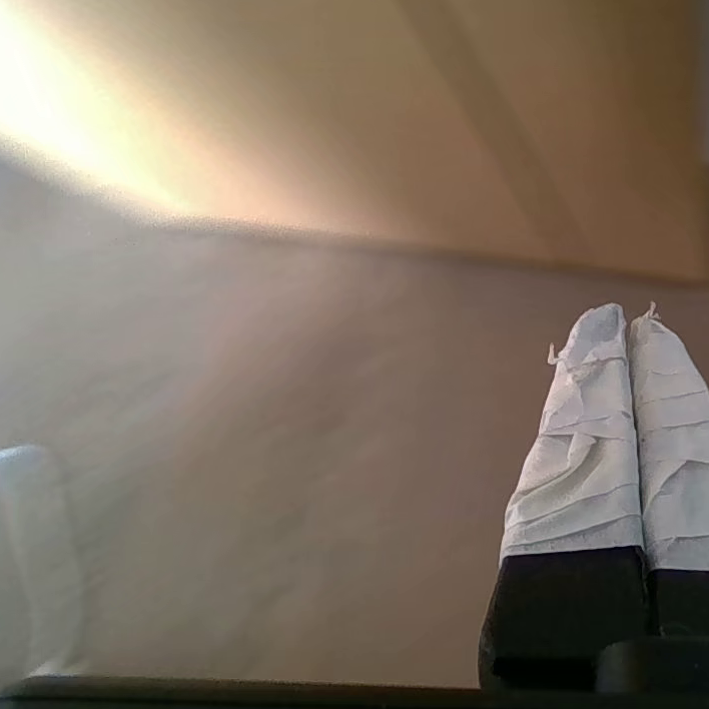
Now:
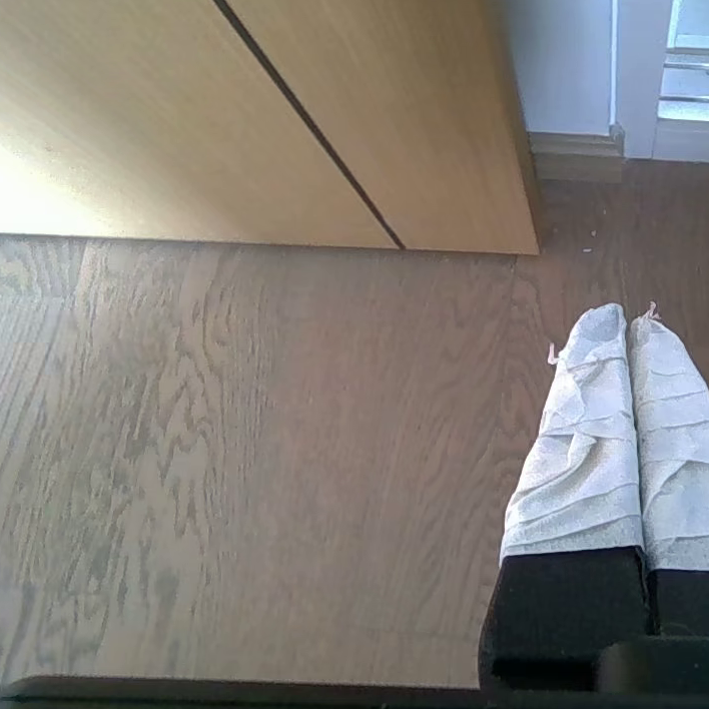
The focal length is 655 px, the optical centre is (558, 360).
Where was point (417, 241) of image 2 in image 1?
[595, 257]
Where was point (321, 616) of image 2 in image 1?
[468, 608]
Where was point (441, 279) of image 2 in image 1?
[612, 298]
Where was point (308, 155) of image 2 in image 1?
[506, 176]
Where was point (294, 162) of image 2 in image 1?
[492, 182]
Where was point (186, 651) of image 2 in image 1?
[349, 617]
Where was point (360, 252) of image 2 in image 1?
[538, 266]
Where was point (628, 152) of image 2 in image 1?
out of view
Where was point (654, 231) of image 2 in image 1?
out of view
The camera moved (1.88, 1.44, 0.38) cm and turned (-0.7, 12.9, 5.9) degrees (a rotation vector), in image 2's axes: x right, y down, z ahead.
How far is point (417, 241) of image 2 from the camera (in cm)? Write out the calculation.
In image 1: (595, 257)
Lens distortion: small
Corrected for the turn = (595, 257) rotated by (0.7, -12.9, -5.9) degrees = (435, 252)
Disparity in x = 435 - 417 = 18 px
Pixels from centre = 435 - 558 = -123 px
Depth = (focal length * move right - pixels from centre * move ahead) / disparity = (655 * 1.88 - (-123) * 0.38) / 18 = (1231.4 - (-46.74)) / 18 = 1278.14 / 18 = 71.0 cm
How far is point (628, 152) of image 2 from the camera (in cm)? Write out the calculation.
In image 1: out of view, so can't triangulate
Depth: about 76.2 cm
